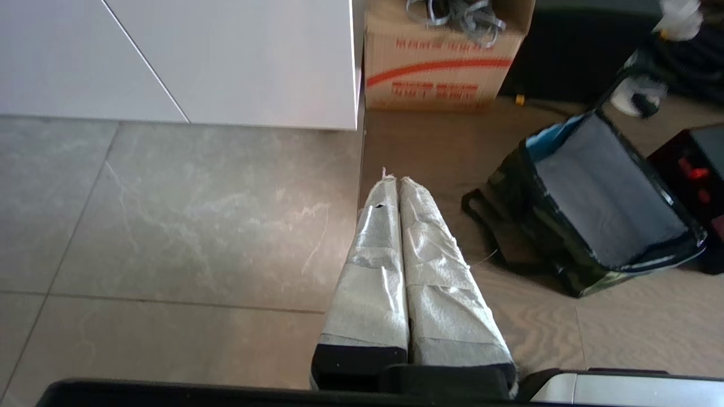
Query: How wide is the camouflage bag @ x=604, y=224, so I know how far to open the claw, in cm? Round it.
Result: About 30 cm across.
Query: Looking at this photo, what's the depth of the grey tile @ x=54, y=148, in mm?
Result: Approximately 842 mm.
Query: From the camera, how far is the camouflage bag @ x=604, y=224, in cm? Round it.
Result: The depth is 75 cm.
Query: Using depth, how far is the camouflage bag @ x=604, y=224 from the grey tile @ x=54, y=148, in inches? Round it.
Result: Roughly 49 in in a straight line.
